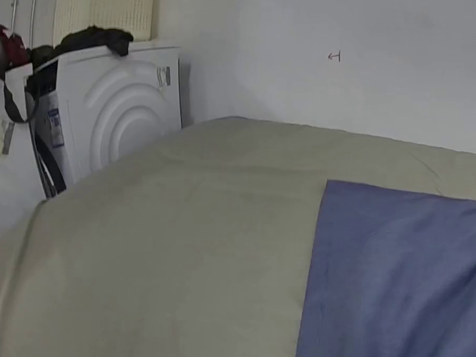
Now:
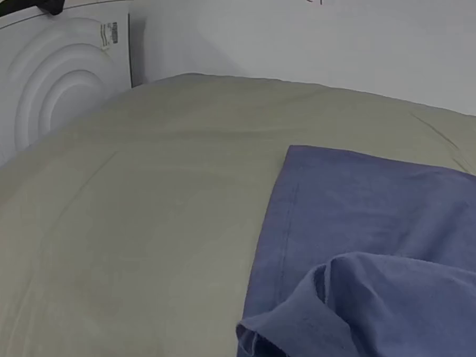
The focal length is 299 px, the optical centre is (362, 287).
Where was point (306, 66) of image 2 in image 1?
[329, 114]
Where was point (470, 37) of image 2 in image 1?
[461, 85]
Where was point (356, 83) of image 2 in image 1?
[370, 127]
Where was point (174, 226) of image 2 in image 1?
[268, 220]
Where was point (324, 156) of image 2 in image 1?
[349, 186]
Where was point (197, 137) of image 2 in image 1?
[264, 171]
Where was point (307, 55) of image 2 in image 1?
[330, 104]
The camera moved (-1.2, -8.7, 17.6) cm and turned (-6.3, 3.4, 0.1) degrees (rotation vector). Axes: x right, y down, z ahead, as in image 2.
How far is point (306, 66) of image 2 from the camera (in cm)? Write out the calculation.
Match in image 1: (329, 114)
Lens distortion: too large to triangulate
Estimated depth ~ 73.3 cm
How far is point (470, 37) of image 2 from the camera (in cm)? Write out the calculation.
Match in image 1: (461, 85)
Lens distortion: too large to triangulate
Estimated depth ~ 62.6 cm
